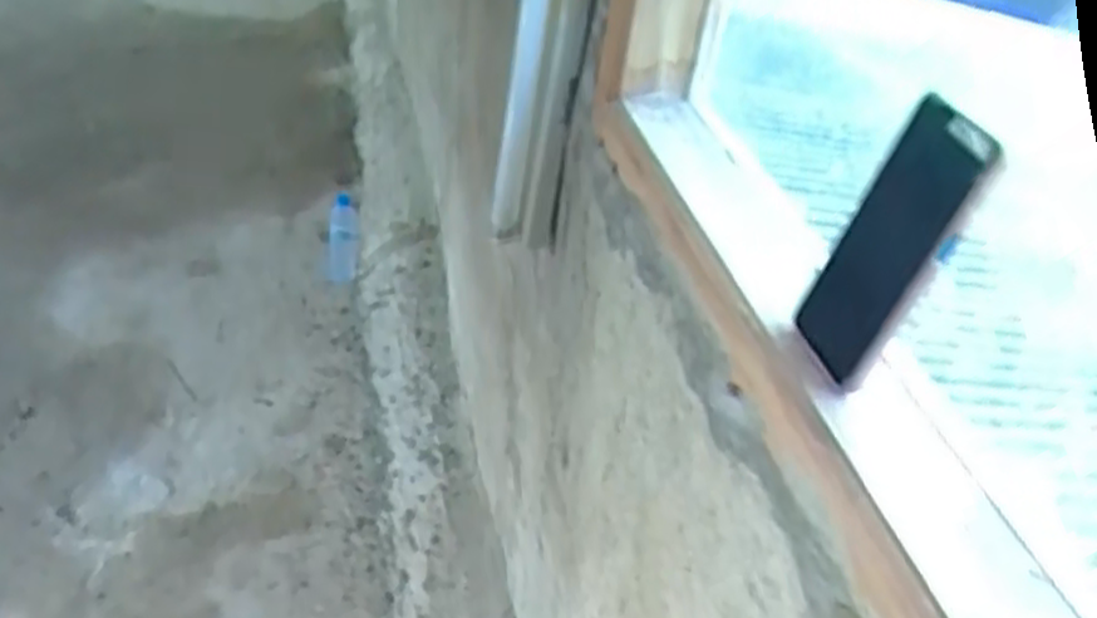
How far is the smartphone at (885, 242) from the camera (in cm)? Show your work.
Edge pixels: (970, 119), (819, 364)
Actual span parallel to the image plane ~ 16.2 cm
Span in the image = sqrt((970 - 819)**2 + (364 - 119)**2) = 288 px
Focal length ~ 970 px
Distance = focal length * actual span / span in the image = 970 * 16.2 / 288 = 54.6 cm
